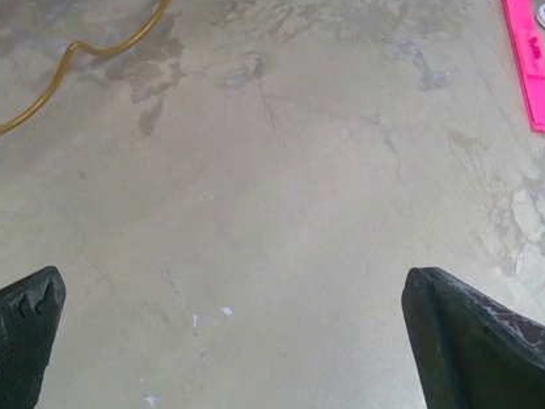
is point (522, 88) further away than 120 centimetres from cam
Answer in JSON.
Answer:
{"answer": false}
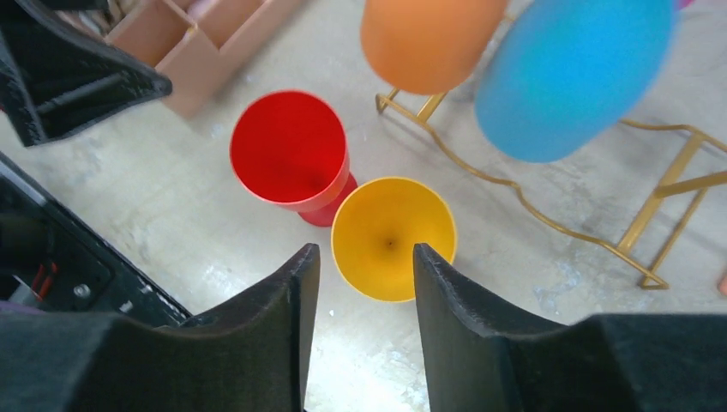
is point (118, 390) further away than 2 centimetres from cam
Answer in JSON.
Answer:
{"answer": true}
